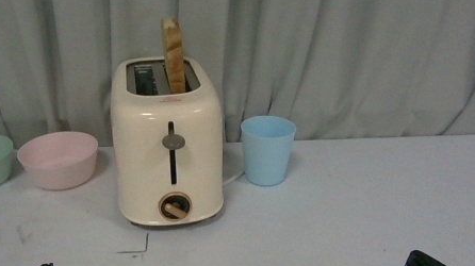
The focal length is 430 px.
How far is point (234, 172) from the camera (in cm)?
64.6
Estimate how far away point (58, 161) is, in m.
0.681
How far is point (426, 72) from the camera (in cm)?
66.8
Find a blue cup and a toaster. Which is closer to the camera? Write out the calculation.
Blue cup: at (267, 147), depth: about 57.6 cm
Toaster: at (168, 136), depth: about 45.2 cm
Comparison: 45.2 < 57.6
Closer to the camera: toaster
